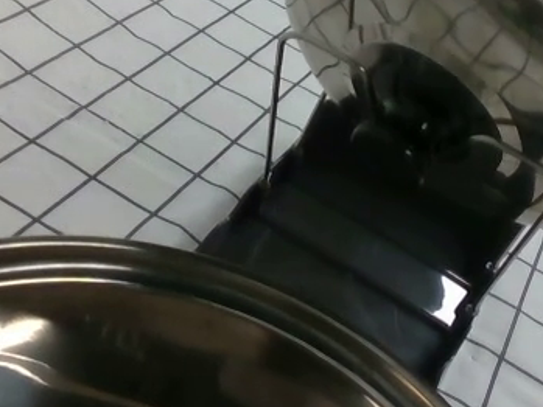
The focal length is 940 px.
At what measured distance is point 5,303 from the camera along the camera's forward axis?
0.28 metres

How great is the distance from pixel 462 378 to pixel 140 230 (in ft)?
0.63

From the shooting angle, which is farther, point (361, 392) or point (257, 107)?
point (257, 107)

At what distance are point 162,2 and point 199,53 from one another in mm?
67

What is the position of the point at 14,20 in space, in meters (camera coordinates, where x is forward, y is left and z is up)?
(0.626, 0.170, 0.121)

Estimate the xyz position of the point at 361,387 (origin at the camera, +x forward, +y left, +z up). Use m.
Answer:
(0.300, -0.029, -0.058)

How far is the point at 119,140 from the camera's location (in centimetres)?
56.9

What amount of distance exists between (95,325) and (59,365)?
17 millimetres

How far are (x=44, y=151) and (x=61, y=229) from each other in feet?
0.21

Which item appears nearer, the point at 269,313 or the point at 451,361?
the point at 269,313

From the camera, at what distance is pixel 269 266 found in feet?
1.68

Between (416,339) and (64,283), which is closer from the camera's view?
(64,283)

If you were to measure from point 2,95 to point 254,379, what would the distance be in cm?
32.6

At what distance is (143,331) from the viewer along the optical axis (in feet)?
0.98

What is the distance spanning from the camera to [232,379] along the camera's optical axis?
0.995 feet

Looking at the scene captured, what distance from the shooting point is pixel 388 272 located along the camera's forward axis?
0.54 m

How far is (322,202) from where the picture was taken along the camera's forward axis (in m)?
0.56

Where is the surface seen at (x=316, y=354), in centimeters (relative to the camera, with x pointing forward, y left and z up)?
(30.1, -1.4, -4.8)

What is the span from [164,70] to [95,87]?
0.06 m

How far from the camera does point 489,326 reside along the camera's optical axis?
553 mm

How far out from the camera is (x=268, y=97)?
2.183 feet
